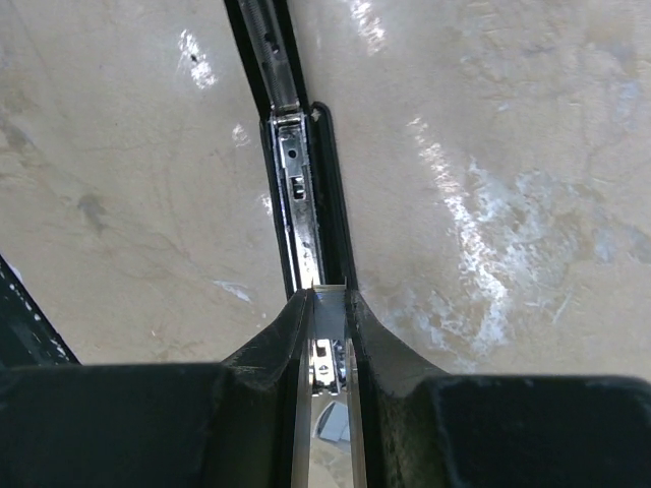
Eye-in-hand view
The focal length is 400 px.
Okay, pixel [396, 15] versus pixel [257, 408]: which one's closer to the camera?
pixel [257, 408]

Depth to pixel [176, 88], please. (Unit: centimetres)
20.8 cm

Let me know the depth of pixel [593, 326]. (Unit: centimetres)
22.1 cm

Quick check: how far is pixel [257, 408] from pixel [568, 269] (centimetres)?
21.6 cm

